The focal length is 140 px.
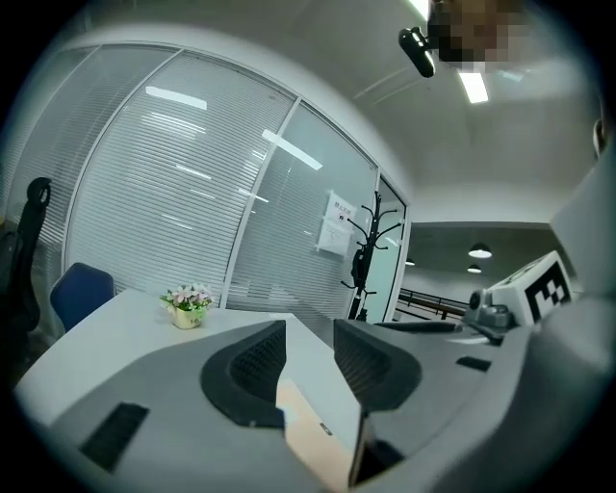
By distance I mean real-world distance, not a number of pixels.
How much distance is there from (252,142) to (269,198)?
1.245 ft

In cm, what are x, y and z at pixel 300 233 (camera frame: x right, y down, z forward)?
(-5.9, -8.6, 96.3)

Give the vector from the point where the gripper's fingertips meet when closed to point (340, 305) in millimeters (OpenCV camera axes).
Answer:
(261, 470, 1096)

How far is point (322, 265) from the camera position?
107.5 cm

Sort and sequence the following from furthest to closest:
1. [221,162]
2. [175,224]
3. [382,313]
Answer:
1. [382,313]
2. [221,162]
3. [175,224]

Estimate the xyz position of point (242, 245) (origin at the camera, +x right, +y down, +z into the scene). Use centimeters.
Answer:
(-37.8, -0.7, 76.7)

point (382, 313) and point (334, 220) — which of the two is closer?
point (334, 220)

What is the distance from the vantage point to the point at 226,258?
2.361 feet

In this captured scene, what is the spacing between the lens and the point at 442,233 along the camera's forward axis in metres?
3.580

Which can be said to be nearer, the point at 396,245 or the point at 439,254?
the point at 396,245

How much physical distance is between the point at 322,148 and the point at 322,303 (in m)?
1.238

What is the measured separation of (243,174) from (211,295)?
2.136 feet

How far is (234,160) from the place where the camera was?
69.9 centimetres

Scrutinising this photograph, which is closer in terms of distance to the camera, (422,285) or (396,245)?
(396,245)

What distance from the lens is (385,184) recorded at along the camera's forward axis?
1.598 meters

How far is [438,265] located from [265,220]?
20.892ft

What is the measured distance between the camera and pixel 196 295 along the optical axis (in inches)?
18.04

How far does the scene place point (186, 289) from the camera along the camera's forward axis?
1.470 ft

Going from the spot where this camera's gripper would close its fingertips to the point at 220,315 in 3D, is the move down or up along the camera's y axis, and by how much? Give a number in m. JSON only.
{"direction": "down", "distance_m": 0.294}

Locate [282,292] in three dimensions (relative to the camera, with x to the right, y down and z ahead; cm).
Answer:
(-17.7, 30.1, 91.5)

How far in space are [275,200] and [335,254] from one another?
60.5 centimetres

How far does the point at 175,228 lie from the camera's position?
567 mm

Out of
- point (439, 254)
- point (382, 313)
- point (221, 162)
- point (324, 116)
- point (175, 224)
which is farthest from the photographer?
point (439, 254)

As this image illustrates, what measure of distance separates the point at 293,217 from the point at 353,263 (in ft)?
1.723

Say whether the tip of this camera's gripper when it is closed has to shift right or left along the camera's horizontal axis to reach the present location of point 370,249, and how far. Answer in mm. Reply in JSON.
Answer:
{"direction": "right", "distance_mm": 398}

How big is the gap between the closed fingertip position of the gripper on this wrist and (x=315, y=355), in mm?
569

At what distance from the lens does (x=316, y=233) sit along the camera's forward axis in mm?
1027
